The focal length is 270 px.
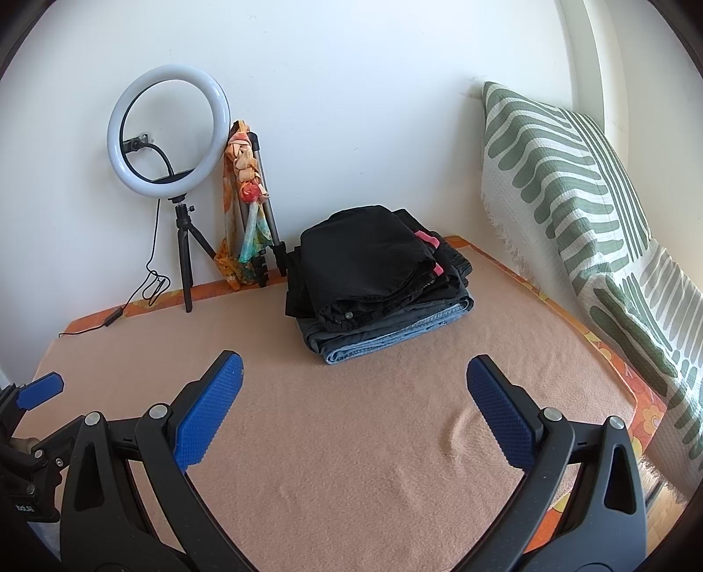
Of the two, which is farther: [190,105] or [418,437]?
[190,105]

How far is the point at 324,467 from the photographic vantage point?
8.34 inches

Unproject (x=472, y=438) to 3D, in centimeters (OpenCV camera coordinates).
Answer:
(12.0, 16.0, 22.0)

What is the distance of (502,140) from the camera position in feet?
1.547

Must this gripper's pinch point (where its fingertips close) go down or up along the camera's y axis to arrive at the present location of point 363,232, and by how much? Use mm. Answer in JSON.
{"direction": "up", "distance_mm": 111}

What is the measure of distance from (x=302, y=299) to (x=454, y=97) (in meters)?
0.566

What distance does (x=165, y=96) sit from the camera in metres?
0.342

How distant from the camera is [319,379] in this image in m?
0.312

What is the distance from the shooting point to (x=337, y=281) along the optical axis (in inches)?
12.37

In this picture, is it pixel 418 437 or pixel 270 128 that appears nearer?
pixel 418 437

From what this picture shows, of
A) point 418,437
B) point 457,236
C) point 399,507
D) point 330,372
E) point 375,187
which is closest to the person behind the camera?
point 399,507

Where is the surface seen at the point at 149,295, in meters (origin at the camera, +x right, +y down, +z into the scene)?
(-0.460, 0.038, 0.486)

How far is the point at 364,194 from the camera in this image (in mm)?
564

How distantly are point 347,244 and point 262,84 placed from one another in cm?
36.0

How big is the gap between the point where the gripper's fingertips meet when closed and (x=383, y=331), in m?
0.210

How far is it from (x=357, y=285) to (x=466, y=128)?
0.515 m

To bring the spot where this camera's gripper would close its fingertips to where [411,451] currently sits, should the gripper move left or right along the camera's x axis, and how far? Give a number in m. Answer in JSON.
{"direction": "right", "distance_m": 0.054}

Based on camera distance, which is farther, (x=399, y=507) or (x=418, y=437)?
(x=418, y=437)

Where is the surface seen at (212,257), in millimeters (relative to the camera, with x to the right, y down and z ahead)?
(-291, -45, 508)

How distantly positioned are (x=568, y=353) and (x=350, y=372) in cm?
31.1

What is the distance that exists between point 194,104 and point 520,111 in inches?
26.40

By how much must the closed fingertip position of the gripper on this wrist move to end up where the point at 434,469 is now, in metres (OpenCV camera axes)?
(0.074, 0.140, 0.069)

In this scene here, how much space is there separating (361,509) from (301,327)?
0.732ft

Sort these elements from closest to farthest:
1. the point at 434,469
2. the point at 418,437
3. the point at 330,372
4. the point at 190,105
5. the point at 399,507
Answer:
1. the point at 399,507
2. the point at 434,469
3. the point at 418,437
4. the point at 330,372
5. the point at 190,105

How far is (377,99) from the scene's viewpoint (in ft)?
1.549

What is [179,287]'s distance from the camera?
21.26 inches

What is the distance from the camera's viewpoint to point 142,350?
36.0cm
